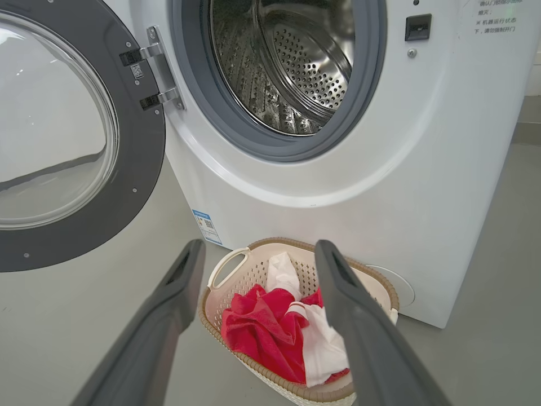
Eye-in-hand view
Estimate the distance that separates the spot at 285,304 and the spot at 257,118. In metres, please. 0.346
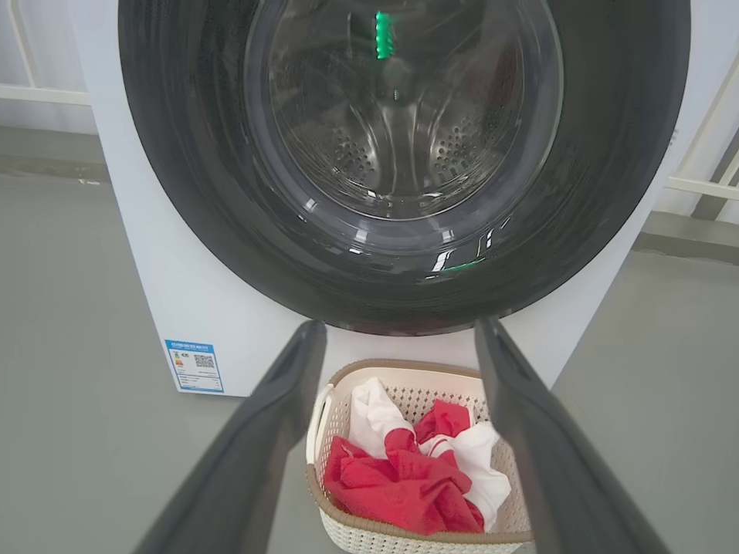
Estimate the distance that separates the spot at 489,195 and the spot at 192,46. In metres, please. 0.316
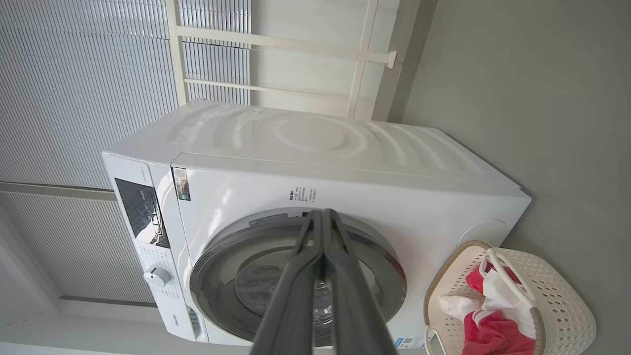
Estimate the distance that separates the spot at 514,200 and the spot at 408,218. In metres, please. 0.189
